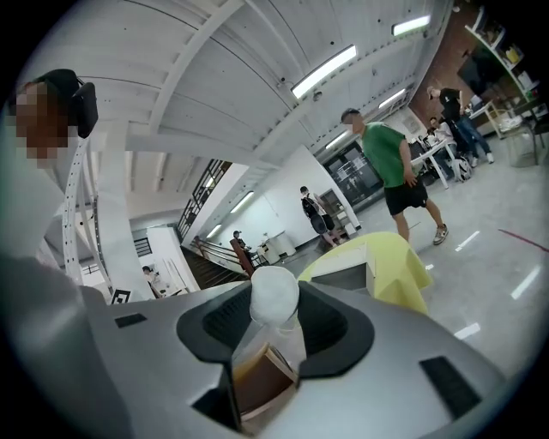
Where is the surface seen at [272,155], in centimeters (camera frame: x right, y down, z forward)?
(-10.0, -171.9, 338.0)

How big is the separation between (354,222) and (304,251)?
5.037 ft

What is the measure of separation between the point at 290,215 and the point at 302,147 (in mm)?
2123

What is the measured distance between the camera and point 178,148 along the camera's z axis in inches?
57.60

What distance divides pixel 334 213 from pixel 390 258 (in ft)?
9.965

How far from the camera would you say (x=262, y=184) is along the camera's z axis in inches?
171.97

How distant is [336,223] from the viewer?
3156 millimetres

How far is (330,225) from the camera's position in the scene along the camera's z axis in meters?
2.841

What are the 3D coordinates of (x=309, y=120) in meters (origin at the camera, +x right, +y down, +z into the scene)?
(0.819, -2.393, 2.691)

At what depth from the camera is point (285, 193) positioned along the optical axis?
4.004 meters

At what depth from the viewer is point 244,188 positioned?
4.283 m

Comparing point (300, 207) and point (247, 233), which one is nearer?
point (300, 207)

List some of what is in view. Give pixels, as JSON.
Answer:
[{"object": "green shirt", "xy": [390, 167]}, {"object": "clear bottle", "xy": [273, 295]}]

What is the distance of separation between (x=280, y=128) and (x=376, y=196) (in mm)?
4107

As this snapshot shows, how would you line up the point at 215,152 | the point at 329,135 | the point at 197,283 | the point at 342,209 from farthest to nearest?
the point at 329,135, the point at 342,209, the point at 197,283, the point at 215,152

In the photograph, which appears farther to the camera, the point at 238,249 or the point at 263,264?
the point at 263,264

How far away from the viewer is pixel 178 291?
1.783 m

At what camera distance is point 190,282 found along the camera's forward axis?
90.52 inches
